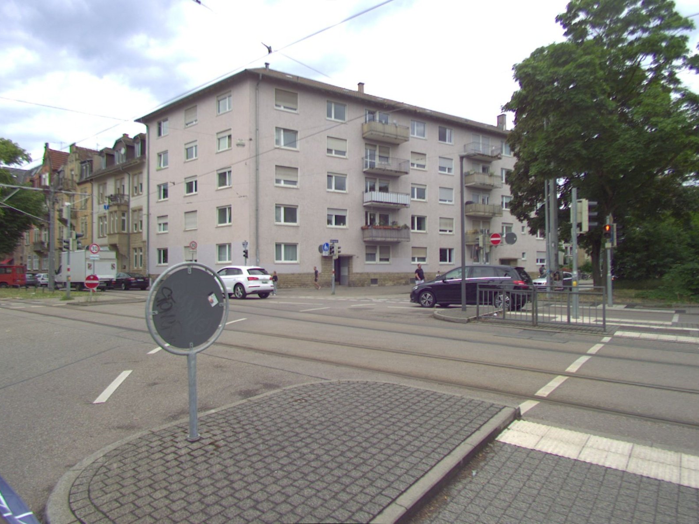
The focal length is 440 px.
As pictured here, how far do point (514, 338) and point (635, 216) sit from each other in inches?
826

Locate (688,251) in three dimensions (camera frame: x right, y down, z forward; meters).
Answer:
(22.83, -0.69, 30.21)

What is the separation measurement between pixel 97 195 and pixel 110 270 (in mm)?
20402

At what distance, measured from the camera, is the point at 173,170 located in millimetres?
37966

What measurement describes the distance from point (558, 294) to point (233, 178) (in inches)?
1078

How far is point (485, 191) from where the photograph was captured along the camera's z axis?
4581 centimetres

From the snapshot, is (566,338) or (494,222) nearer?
(566,338)

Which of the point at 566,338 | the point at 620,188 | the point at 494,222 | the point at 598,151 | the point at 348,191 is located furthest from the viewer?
the point at 494,222

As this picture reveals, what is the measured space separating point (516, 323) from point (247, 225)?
79.5ft

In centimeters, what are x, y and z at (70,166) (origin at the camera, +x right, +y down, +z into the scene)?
(-3411, -1134, 5199)

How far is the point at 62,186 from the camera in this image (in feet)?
168

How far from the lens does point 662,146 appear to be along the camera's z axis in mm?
15170

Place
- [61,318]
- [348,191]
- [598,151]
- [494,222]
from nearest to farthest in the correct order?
[61,318] → [598,151] → [348,191] → [494,222]

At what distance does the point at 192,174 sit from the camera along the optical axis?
119 ft

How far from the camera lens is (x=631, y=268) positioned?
27957 millimetres

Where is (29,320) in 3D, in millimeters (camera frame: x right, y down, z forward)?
(-10169, 1799, 13480)

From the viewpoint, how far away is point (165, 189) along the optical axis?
4190cm

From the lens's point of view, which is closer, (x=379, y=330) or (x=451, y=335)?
(x=451, y=335)

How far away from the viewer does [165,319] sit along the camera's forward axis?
1341 centimetres

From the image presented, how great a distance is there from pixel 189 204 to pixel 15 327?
25827 millimetres

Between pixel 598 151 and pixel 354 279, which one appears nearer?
pixel 598 151

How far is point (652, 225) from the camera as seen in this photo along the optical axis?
2816cm

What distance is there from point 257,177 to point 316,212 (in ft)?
17.9
